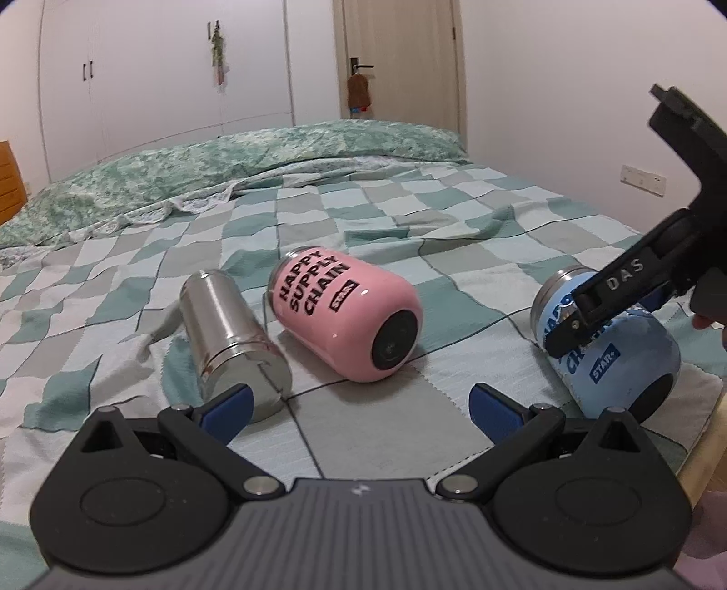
Question: How far off is the slim steel cup from whoever took this picture in millimeters? Leave out the unit. Answer "skip" if you can't see it.
Answer: 214

Question: What distance separates pixel x=543, y=315 from the camera in millimeters? Leave out the unit.
Answer: 226

Question: Say the depth of pixel x=383, y=54. Use millimeters. Leave out the unit.
Answer: 1743

Question: If I drew a straight line from the pink cup at x=345, y=312 to pixel x=268, y=419, how long would it be in millimeters? Leave out the unit. Answer "skip" if you can't see it.
Answer: 92

